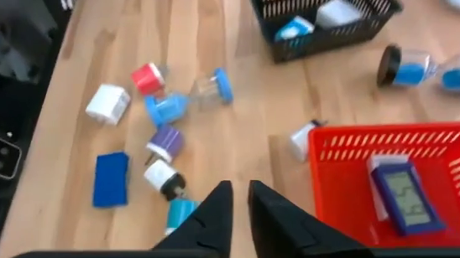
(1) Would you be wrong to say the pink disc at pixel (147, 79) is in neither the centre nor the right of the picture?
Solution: no
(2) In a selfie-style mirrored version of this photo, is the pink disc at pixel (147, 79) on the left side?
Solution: no
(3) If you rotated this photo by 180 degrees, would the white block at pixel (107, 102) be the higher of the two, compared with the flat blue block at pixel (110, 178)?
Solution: no
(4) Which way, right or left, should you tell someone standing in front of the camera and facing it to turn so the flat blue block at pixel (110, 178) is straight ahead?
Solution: right
